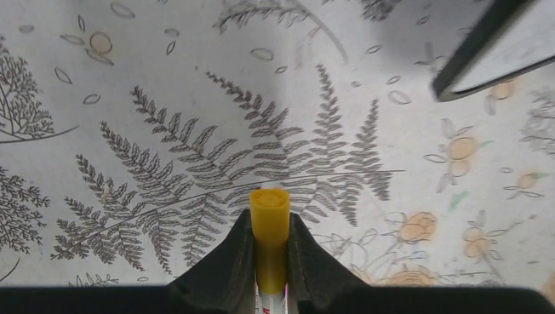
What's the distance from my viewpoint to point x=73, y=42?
131 mm

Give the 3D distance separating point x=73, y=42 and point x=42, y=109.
29 mm

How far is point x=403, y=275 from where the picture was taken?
191 mm

